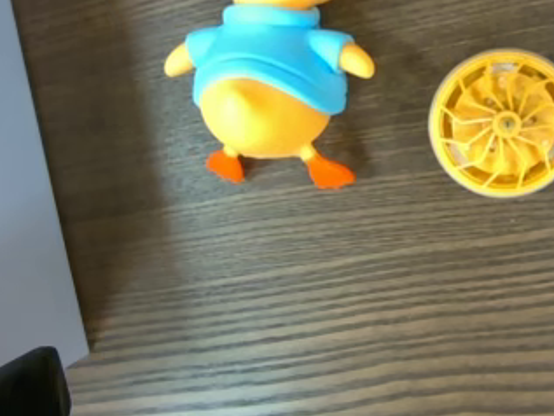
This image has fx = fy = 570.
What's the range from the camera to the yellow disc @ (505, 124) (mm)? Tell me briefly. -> The yellow disc @ (505, 124) has a depth from the camera of 184 mm.
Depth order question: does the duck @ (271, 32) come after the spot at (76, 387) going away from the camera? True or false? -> False.
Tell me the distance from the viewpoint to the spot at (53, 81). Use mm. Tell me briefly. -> From the lens, the spot at (53, 81) is about 271 mm away.
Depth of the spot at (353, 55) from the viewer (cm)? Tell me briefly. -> The estimated depth of the spot at (353, 55) from the camera is 19.6 cm.
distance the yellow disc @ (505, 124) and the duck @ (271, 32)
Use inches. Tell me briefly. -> The Euclidean distance from the yellow disc @ (505, 124) to the duck @ (271, 32) measures 3.4 in.
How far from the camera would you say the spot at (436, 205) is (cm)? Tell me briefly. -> The camera sees the spot at (436, 205) at a depth of 22.2 cm.
